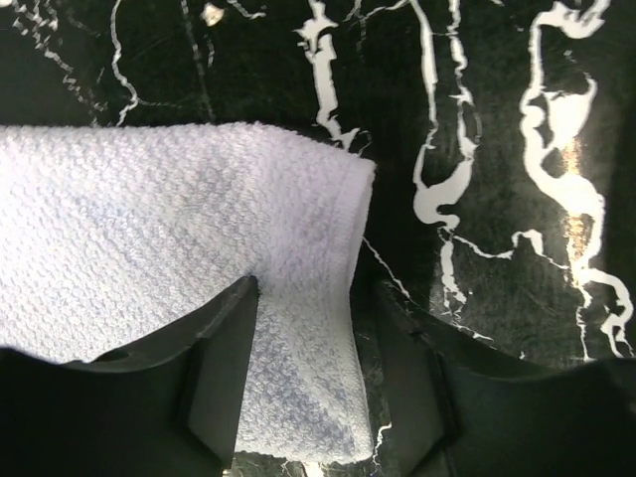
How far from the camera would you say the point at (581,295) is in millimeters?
144 millimetres
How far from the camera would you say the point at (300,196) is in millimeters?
125 millimetres
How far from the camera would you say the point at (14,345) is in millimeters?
161 millimetres
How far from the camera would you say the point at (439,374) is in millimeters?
71 millimetres
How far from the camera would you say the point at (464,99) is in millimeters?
130 millimetres
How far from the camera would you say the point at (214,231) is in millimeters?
136 millimetres
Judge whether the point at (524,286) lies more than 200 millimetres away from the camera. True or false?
false
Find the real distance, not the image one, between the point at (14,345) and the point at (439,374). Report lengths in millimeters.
176 millimetres
